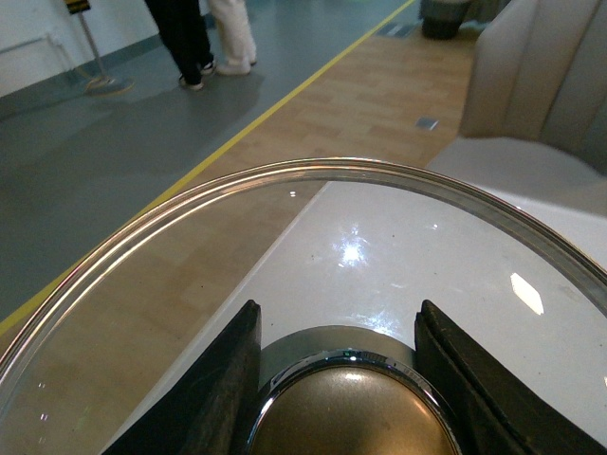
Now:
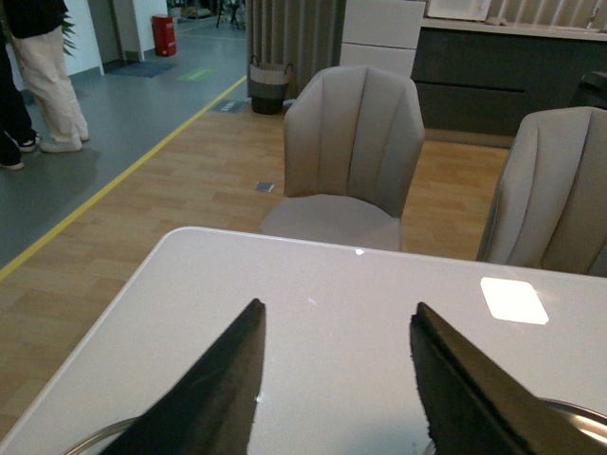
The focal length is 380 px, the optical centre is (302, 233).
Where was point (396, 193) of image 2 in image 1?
out of view
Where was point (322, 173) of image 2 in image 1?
[511, 113]
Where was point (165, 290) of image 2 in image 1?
[341, 227]
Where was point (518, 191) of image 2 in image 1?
out of view
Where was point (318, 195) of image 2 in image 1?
[500, 139]
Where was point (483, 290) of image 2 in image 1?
out of view
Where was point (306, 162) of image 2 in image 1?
[494, 97]
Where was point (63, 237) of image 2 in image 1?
[229, 156]
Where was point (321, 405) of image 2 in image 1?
hidden
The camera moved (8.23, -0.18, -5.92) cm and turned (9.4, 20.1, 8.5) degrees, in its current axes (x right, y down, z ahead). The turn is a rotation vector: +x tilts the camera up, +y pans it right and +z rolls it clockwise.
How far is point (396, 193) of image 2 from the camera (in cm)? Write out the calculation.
In image 1: out of view, so can't triangulate
Depth by eye ≈ 130.9 cm
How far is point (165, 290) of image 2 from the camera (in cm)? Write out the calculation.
In image 1: (341, 227)
Lens distortion: small
Without the rotation = (341, 227) rotated by (-9.4, -20.1, -8.5) degrees = (209, 295)
Parallax in x = 209 − 165 = 44 px
Pixels from centre = 209 − 302 = -93 px
Depth = (focal length × move right − pixels from centre × move ahead) ÷ parallax = (380 × 8.23 − (-93) × (-5.92)) ÷ 44 = (3127.4 − 550.56) ÷ 44 = 2576.84 ÷ 44 = 58.6 cm
